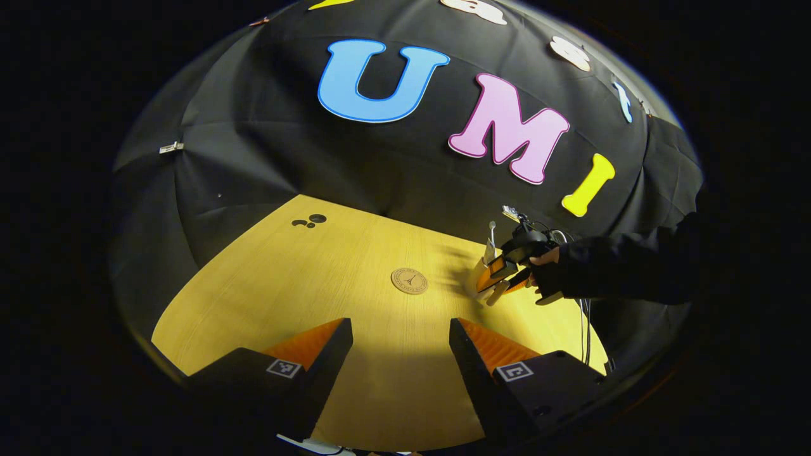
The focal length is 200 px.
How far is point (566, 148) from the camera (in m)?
0.469
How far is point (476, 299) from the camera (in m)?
0.466
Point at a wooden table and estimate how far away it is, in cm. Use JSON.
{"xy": [284, 284], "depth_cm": 32.6}
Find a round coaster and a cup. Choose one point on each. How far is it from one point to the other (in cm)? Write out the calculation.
Round coaster: at (408, 280), depth ≈ 46.3 cm
Cup: at (472, 281), depth ≈ 47.2 cm
Offset in the image plane ≈ 15.9 cm
Depth offset = 47.2 - 46.3 = 0.9 cm
Total distance = √(offset in the image plane² + depth offset²) = √(15.9² + 0.9²) = 15.9 cm
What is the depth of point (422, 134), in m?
0.495
